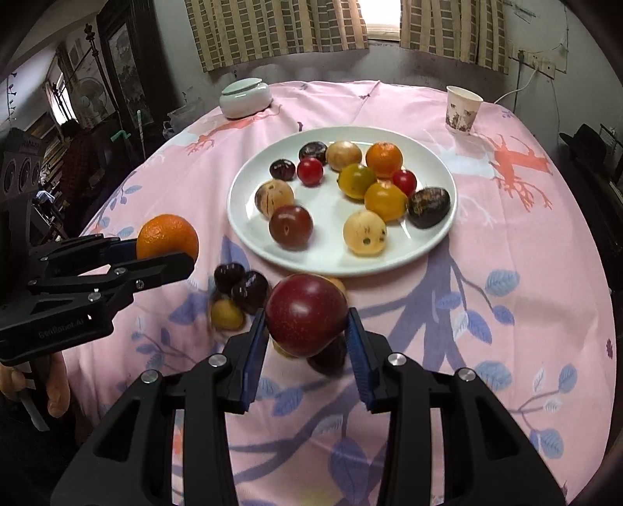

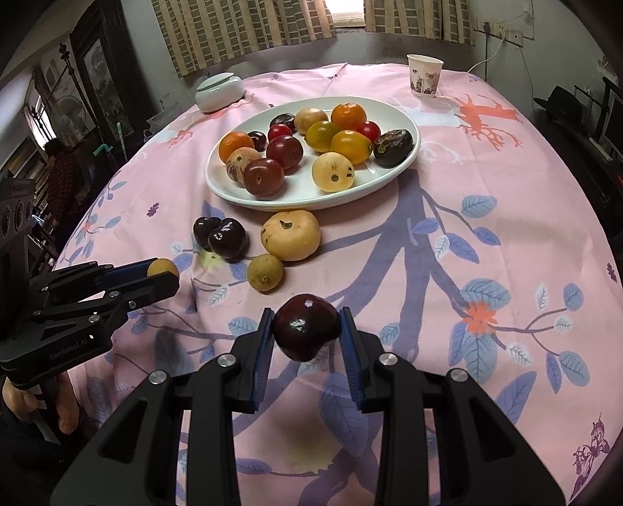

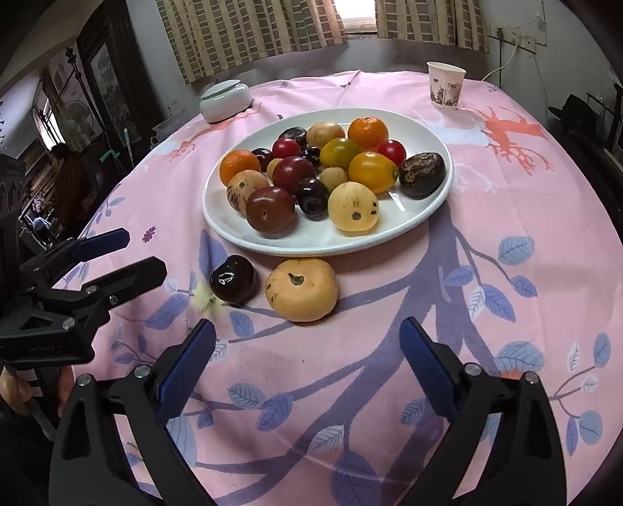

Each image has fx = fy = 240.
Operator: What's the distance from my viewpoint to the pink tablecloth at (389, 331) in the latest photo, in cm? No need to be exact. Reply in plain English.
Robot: About 14 cm from the camera.
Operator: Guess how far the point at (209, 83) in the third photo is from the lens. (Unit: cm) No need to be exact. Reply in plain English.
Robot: 106 cm, roughly.
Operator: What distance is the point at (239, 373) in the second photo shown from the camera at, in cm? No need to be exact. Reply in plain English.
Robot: 7 cm from the camera.
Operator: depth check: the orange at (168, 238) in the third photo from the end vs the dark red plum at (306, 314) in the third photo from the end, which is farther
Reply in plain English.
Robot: The orange is further away.
